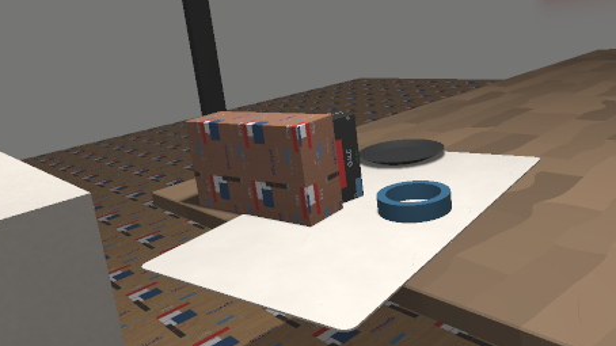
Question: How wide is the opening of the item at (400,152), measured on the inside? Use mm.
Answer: around 156 mm

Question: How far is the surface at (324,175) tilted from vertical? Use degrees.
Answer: around 0°

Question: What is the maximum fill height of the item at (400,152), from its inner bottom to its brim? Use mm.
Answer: around 10 mm

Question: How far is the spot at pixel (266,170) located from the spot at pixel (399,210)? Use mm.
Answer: around 192 mm

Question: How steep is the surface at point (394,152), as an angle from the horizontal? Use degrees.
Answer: around 2°

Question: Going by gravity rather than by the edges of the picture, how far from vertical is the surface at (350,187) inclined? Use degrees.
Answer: around 0°

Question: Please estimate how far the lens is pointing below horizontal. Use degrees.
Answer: around 16°

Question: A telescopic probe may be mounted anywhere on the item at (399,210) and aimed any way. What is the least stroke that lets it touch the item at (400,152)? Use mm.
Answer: around 140 mm

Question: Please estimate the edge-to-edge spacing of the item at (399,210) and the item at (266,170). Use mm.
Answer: around 53 mm

